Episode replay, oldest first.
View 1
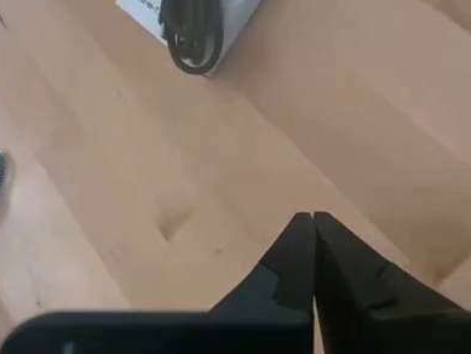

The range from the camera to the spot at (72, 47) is 299 millimetres.
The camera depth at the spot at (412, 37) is 178 millimetres.
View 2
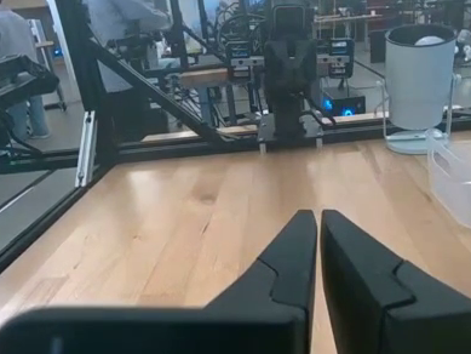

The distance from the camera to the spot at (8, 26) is 3308 millimetres.
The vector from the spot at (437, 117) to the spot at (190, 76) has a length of 1433 millimetres.
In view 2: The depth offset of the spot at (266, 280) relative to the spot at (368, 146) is -639 millimetres.
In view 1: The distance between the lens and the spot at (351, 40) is 193 millimetres.
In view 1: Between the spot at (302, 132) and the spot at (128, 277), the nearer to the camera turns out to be the spot at (302, 132).
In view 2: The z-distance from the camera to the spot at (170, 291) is 401 millimetres.
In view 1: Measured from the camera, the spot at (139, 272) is 247 millimetres away.
